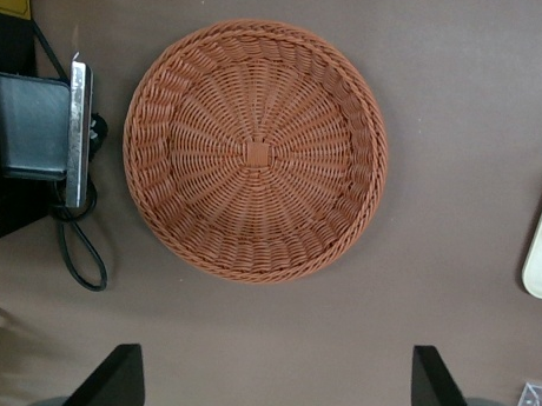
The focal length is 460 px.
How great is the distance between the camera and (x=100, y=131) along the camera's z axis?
558 millimetres

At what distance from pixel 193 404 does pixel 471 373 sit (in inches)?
15.55

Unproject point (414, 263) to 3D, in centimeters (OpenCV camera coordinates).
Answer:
(18.6, 7.8, 57.8)

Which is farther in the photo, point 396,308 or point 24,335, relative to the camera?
point 24,335

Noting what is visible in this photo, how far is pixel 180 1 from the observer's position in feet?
1.732

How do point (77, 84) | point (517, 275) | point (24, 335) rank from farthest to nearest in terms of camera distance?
point (24, 335)
point (517, 275)
point (77, 84)

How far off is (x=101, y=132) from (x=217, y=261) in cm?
20.5

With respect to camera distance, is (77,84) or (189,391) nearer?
(77,84)

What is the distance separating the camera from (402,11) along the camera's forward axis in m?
0.506

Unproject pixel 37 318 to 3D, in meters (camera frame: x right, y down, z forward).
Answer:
(-0.314, 0.156, 0.648)

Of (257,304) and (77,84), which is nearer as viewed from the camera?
(77,84)

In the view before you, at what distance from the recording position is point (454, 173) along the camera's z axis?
54.4 centimetres

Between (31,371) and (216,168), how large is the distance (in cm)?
40.1

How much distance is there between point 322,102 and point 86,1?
11.43 inches

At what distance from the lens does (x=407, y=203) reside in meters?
0.559

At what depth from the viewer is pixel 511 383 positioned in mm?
607

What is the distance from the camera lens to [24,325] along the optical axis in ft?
2.142

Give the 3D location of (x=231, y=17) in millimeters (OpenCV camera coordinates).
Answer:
(-44, -212, 526)

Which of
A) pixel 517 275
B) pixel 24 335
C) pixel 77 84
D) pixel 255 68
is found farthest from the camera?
pixel 24 335

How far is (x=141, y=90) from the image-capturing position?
50.2 centimetres

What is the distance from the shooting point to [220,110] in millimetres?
541

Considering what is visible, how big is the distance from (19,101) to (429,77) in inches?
17.79

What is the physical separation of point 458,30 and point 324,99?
0.173m
